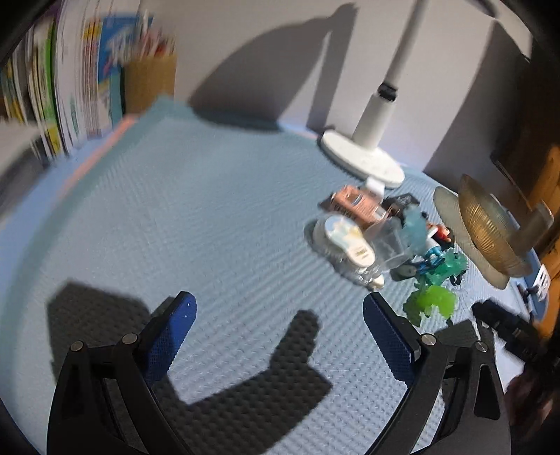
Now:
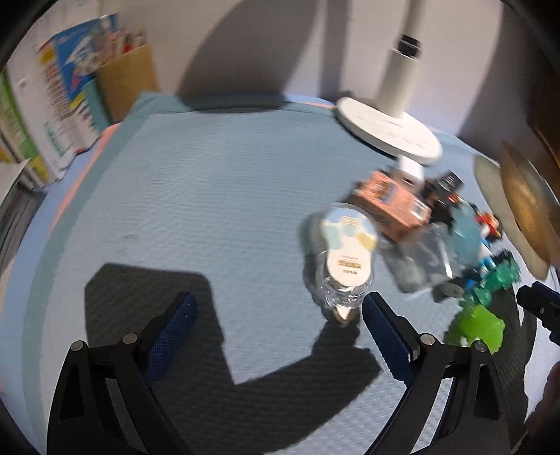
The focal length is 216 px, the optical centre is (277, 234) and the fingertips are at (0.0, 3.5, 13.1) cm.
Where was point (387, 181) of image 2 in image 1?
[357, 192]
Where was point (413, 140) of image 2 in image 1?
[381, 168]
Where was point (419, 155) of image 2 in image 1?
[385, 179]
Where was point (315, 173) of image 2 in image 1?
[301, 184]
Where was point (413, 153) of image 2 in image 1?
[380, 178]
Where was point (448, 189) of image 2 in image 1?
[404, 203]
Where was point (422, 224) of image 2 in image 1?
[381, 221]
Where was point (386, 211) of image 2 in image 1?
[353, 210]
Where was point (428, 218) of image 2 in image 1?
[386, 217]
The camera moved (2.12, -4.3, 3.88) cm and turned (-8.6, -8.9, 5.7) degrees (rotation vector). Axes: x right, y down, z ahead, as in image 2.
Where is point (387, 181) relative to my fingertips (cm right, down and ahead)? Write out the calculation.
Same point in image 1: (357, 192)
Lens distortion: large, but it has little effect on this depth
With the camera's turn undone = (357, 192) rotated by (8.6, 8.9, -5.7) degrees = (396, 142)
Disparity in y = 142 − 181 = -39 px
Pixels from centre = 142 − 234 = -92 px
Depth = (focal length × move down − pixels from centre × move ahead) / disparity = (216 × (-4.3) − (-92) × 3.88) / (-39) = (-928.8 − (-356.96)) / (-39) = -571.84 / (-39) = 14.7 cm
Right of the camera ≈ 8.5 cm
Down from the camera ≈ -4.0 cm
From the fingertips = (right, down, depth) − fingertips = (8.5, -4.0, 14.7) − (0.0, 3.5, 13.1) = (8.5, -7.5, 1.6) cm
Between the fingers? no
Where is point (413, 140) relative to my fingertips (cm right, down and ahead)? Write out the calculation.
Same point in image 1: (381, 168)
Lens distortion: too large to triangulate
Estimated depth ≈ 21.3 cm
Right of the camera ≈ 17.1 cm
Down from the camera ≈ -11.7 cm
From the fingertips = (right, down, depth) − fingertips = (17.1, -11.7, 21.3) − (0.0, 3.5, 13.1) = (17.1, -15.2, 8.2) cm
Between the fingers? no
